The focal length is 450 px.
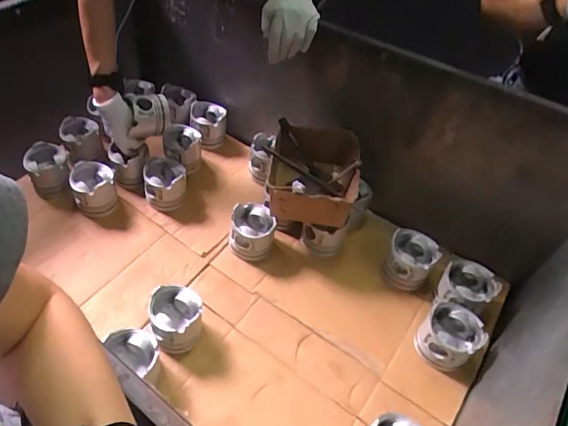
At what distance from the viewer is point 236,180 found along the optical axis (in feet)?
3.74

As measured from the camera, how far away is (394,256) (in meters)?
0.91

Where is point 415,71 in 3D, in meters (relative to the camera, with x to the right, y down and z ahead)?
(0.227, -0.249, 0.829)

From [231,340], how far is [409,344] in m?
0.32

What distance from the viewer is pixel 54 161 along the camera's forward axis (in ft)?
3.10

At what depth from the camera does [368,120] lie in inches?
39.75

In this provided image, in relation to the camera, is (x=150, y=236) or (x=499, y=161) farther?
(x=150, y=236)

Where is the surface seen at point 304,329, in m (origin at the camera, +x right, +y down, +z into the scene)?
(0.037, 0.220, 0.858)

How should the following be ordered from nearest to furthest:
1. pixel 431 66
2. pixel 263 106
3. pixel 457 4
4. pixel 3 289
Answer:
pixel 3 289
pixel 431 66
pixel 263 106
pixel 457 4

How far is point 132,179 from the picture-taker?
100.2cm

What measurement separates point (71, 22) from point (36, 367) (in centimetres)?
77.9

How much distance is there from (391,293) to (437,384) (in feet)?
0.61

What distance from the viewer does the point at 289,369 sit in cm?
80.7

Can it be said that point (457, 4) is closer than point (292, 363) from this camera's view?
No

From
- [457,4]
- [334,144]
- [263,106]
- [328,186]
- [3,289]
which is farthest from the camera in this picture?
[457,4]

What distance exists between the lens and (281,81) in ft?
3.33

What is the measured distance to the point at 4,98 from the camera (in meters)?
0.99

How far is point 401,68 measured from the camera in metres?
0.84

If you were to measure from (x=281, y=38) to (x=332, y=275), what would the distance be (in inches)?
18.90

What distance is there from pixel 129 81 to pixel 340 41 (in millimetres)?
627

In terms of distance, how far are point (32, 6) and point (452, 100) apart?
78.6 centimetres

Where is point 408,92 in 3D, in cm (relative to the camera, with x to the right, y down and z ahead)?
(22.8, -22.5, 88.0)

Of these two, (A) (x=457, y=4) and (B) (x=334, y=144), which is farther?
(A) (x=457, y=4)
